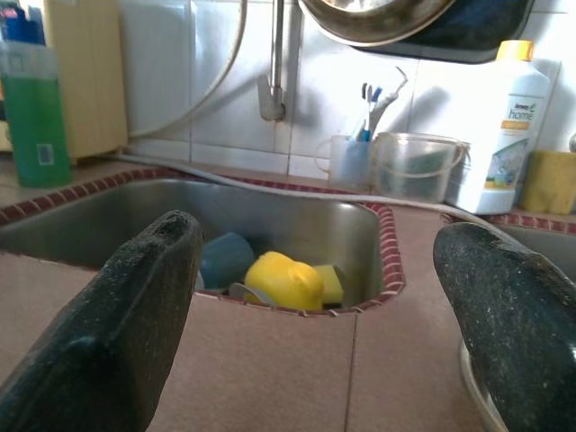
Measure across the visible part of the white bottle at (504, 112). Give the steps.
Physical size: about 22.3 cm
Edges: (475, 213), (526, 41)
Size in the image = sqrt((526 - 475)^2 + (213 - 41)^2) = 179 px
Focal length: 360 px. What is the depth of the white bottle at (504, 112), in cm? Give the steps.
Distance = focal length * physical size / size in the image = 360 * 22.3 / 179 = 44.8 cm
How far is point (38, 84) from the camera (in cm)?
42.5
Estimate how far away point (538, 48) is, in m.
0.51
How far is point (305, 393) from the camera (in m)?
0.18
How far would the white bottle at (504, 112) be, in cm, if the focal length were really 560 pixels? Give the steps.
Distance = focal length * physical size / size in the image = 560 * 22.3 / 179 = 69.8 cm
